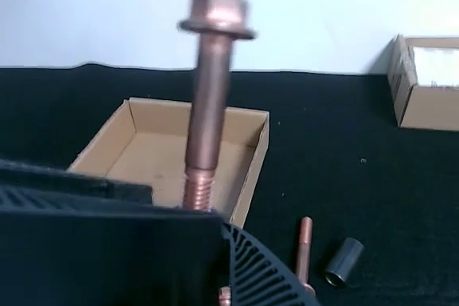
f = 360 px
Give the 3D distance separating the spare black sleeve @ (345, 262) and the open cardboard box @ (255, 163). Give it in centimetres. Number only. 11.4
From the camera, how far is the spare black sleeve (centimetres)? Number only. 26.3
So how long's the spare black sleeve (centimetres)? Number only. 3.9
